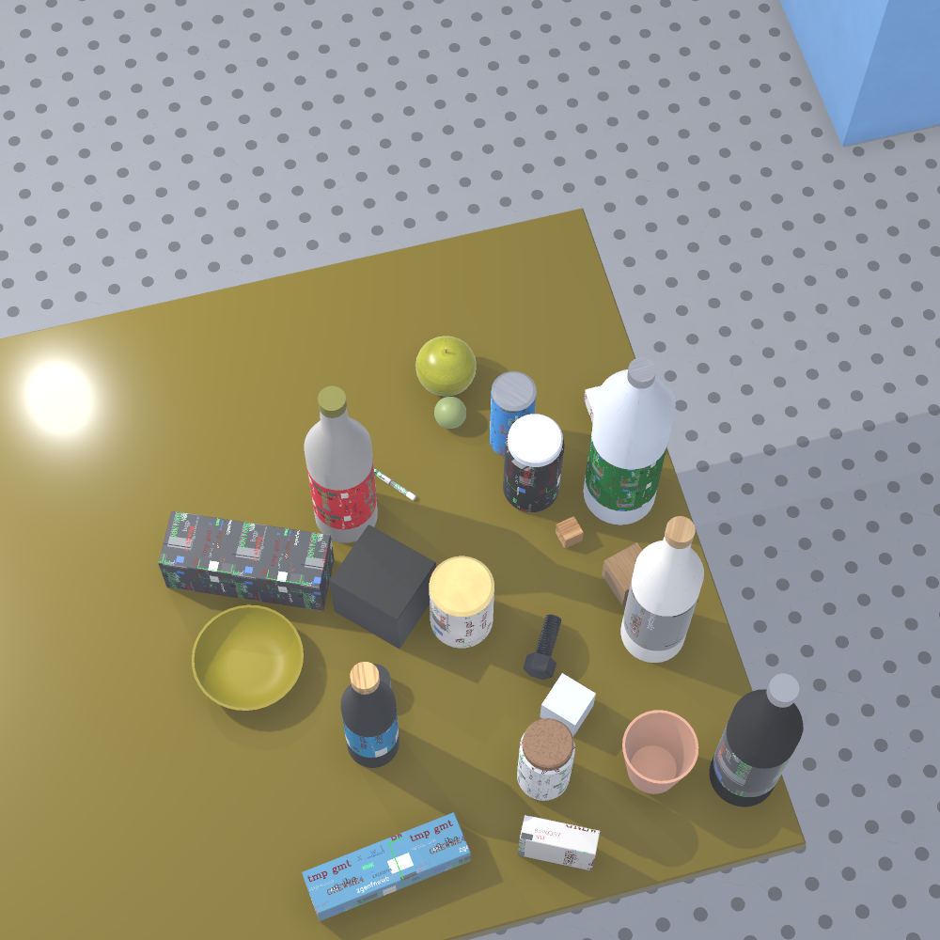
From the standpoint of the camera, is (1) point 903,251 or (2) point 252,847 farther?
(1) point 903,251

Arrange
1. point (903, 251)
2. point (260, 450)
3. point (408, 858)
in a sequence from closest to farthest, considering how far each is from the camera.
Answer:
point (408, 858) → point (260, 450) → point (903, 251)

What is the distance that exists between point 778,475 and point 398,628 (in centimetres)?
104.3

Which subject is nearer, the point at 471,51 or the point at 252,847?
the point at 252,847

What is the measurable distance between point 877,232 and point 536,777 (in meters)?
1.498

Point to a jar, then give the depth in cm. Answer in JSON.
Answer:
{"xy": [545, 759], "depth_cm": 202.0}

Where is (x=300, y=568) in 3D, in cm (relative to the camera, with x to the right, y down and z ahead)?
(-19.6, 11.3, 217.1)

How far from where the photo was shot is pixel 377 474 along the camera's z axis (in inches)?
90.53

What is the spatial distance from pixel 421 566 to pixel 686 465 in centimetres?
95.1

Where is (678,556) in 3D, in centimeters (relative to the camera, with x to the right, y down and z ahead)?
(21.8, 9.0, 197.4)

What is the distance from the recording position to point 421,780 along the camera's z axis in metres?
2.140

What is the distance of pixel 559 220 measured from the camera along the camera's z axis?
97.16 inches

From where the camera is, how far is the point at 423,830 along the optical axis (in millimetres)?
2077

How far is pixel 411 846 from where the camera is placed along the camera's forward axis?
2.069 metres

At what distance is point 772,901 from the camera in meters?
2.705

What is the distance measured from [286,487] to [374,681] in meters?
0.421

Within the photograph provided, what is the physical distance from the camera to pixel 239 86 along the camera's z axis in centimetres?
332.0

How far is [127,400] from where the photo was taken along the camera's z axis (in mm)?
2348
